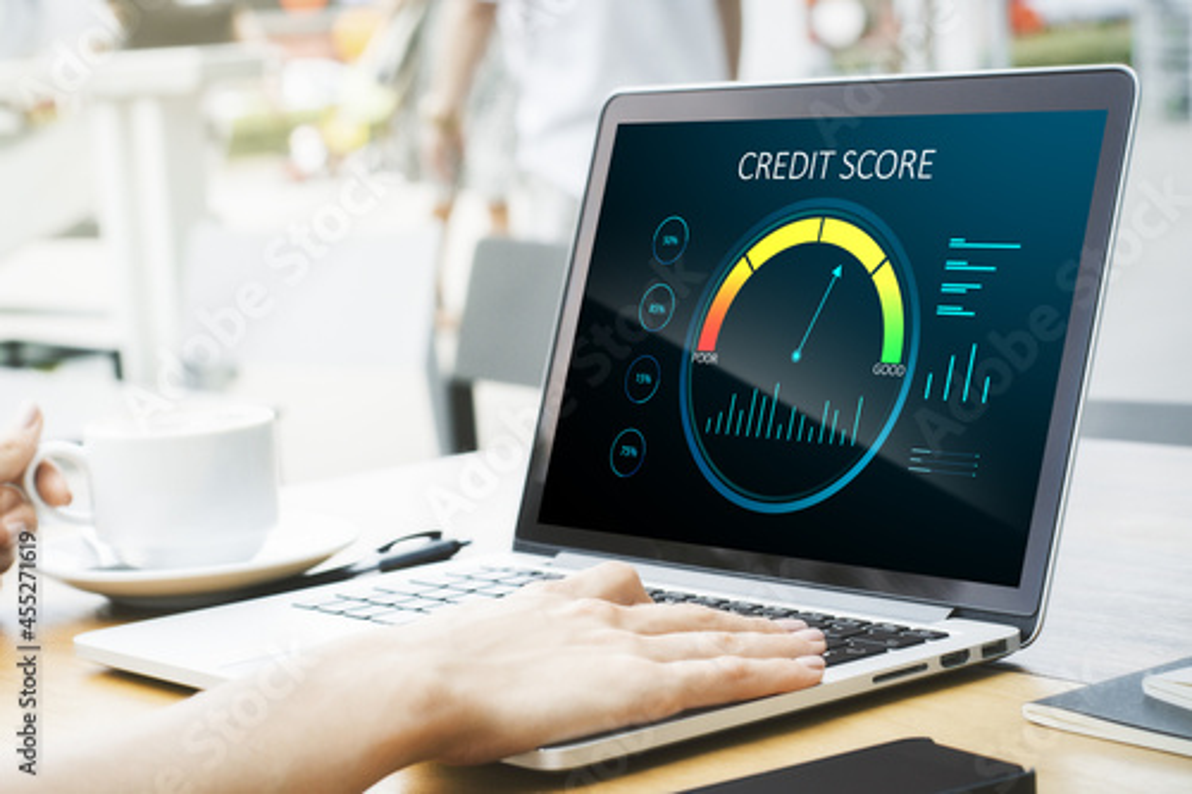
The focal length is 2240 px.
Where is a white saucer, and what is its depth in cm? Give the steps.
Position in the image: (203, 580)
Opposite edges: (41, 571), (354, 540)
Span in the image = √((354 - 41)² + (571 - 540)²) = 315 px
Physical span ≈ 13.4 cm
Depth = focal length · physical span / span in the image = 2240 · 13.4 / 315 = 95.3 cm
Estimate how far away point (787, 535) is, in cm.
88.4
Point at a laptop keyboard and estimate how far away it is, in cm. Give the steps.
Position in the image: (513, 578)
Opposite edges: (299, 602), (947, 635)
Span in the image = √((947 - 299)² + (635 - 602)²) = 649 px
Physical span ≈ 25.8 cm
Depth = focal length · physical span / span in the image = 2240 · 25.8 / 649 = 89.0 cm
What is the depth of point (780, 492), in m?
0.890
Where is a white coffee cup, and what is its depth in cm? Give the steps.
Position in the image: (175, 485)
Opposite edges: (27, 487), (275, 482)
Span in the image = √((275 - 27)² + (487 - 482)²) = 248 px
Physical span ≈ 10.5 cm
Depth = focal length · physical span / span in the image = 2240 · 10.5 / 248 = 94.8 cm
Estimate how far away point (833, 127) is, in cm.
92.4
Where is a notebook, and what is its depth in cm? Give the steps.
Position in the image: (792, 382)
Opposite edges: (184, 683), (1128, 146)
Span in the image = √((1128 - 184)² + (683 - 146)²) = 1086 px
Physical span ≈ 43.1 cm
Depth = focal length · physical span / span in the image = 2240 · 43.1 / 1086 = 88.9 cm
